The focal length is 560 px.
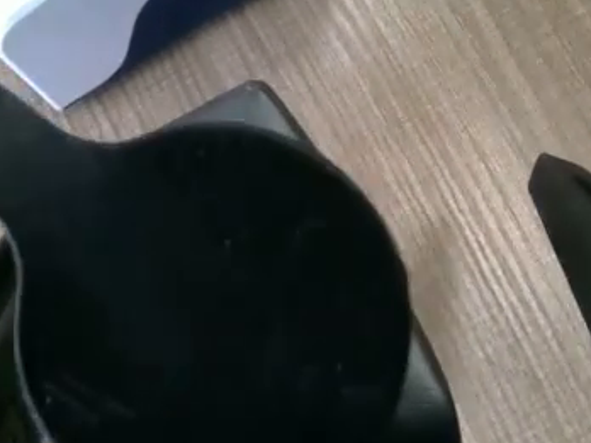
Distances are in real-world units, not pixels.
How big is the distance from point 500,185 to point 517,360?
5.6 centimetres

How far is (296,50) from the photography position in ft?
0.63

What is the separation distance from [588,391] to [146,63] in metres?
0.18

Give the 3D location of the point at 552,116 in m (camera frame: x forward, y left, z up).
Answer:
(0.189, -0.086, 0.035)

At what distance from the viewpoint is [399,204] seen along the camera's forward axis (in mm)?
184

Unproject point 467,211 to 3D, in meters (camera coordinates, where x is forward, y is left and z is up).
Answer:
(0.184, -0.056, 0.003)

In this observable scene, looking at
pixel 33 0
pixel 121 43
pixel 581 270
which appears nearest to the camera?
pixel 581 270

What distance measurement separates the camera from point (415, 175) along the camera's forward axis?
0.608 ft

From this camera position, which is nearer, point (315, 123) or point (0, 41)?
point (0, 41)

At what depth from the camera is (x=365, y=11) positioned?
0.19 metres

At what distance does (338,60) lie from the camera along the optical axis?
0.626 feet

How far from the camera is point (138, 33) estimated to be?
17.3 cm

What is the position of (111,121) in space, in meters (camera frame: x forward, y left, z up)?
(0.187, 0.063, 0.034)

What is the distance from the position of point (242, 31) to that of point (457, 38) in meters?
0.07

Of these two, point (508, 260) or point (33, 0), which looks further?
point (508, 260)

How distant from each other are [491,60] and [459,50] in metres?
0.01

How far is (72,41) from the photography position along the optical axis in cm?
15.7

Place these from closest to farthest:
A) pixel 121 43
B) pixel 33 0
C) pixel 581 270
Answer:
pixel 581 270
pixel 33 0
pixel 121 43

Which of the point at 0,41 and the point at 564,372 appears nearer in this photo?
the point at 0,41

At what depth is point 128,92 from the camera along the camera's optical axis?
0.19 m

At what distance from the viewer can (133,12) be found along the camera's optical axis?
0.534ft

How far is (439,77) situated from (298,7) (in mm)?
54

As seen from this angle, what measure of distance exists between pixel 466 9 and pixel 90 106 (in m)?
0.13
